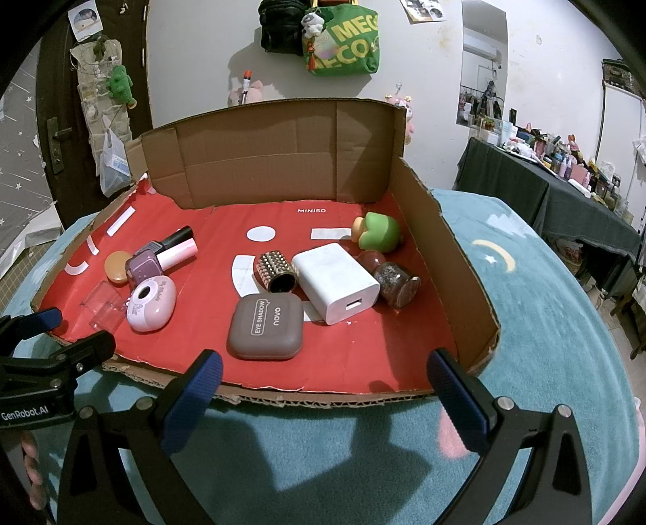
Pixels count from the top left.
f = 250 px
Find the distance between the brown case at (265,326) and the camera.
The distance between the lens and the brown case at (265,326) is 15.2 cm.
The surface at (198,169) nearer to the lens than the surface at (493,383)?
no
Which is closest to the camera between the surface at (240,148) and the surface at (259,202)?
Weighing the surface at (240,148) against the surface at (259,202) for camera distance, the nearer is the surface at (240,148).
How much distance separates the camera from the cardboard tray at (259,162)?
From the lens, the cardboard tray at (259,162) is about 28.2 cm away.
Where along the depth axis is the surface at (248,197), counting from the camera?
The z-distance from the camera to the surface at (248,197) is 31.5 cm.
how far apart the cardboard tray at (259,162) and the brown case at (265,326)
The cardboard tray at (259,162) and the brown case at (265,326) sit about 22.6 cm from each other.
What's the depth to the surface at (391,171)?
The distance from the camera to the surface at (391,171) comes out to 27.6 cm.
Let me know the depth of the surface at (160,145).
The camera sees the surface at (160,145) at a depth of 25.2 cm.
